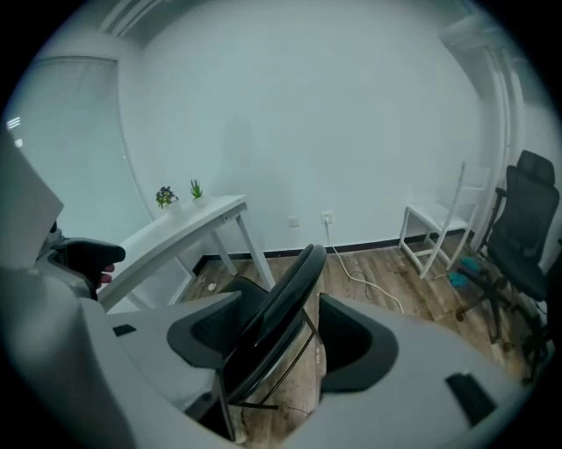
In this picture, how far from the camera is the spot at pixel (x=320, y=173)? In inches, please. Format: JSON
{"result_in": 33.5}
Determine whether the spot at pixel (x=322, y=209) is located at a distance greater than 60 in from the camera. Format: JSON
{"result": false}
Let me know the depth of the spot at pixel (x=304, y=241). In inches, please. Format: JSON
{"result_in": 45.7}
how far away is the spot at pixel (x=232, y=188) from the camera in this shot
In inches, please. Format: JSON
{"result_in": 39.1}
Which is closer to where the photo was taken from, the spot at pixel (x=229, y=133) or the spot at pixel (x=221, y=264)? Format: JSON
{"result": "spot at pixel (x=229, y=133)"}
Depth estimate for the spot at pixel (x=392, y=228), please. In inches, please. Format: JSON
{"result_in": 38.1}
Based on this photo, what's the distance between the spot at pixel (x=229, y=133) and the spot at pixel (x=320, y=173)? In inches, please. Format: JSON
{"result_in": 27.3}
